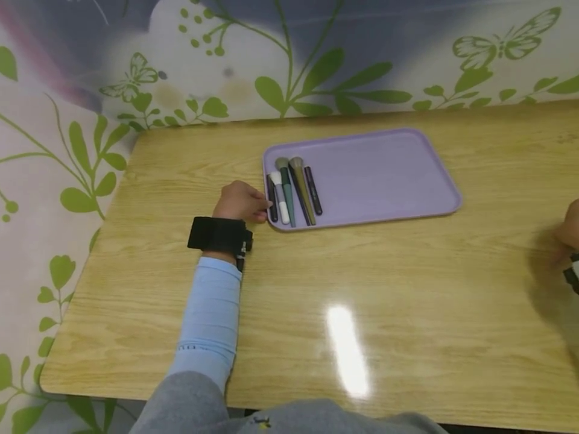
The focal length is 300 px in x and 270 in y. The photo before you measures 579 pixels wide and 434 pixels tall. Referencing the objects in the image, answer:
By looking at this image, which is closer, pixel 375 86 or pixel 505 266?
pixel 505 266

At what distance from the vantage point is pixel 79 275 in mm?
469

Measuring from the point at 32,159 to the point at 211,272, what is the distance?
0.306m

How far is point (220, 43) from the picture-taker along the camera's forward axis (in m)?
0.485

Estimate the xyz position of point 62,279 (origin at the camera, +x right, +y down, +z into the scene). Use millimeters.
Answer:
(-350, 107, 429)

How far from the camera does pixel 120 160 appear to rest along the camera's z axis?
0.600 m

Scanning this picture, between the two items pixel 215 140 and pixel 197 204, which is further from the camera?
pixel 215 140

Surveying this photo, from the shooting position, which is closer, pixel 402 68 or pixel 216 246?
pixel 216 246

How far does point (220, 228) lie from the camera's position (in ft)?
1.316

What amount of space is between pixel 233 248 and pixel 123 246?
0.783 ft

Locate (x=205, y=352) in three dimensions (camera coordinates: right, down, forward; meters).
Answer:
(-0.096, 0.173, 0.339)

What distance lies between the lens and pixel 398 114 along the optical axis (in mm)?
670

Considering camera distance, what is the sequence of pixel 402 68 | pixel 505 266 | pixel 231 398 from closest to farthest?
pixel 231 398
pixel 505 266
pixel 402 68

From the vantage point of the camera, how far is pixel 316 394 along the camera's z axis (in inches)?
14.75

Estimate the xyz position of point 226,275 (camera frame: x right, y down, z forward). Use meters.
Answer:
(-0.083, 0.086, 0.391)

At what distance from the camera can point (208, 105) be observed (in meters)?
0.614

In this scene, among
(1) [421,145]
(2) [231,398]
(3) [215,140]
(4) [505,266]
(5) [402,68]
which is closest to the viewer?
(2) [231,398]

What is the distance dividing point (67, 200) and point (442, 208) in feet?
1.934

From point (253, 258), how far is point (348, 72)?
383 millimetres

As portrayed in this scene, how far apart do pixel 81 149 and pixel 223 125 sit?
1.018ft

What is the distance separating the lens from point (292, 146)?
1.967ft

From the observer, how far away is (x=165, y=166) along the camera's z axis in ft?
2.018

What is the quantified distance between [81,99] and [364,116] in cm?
57.0
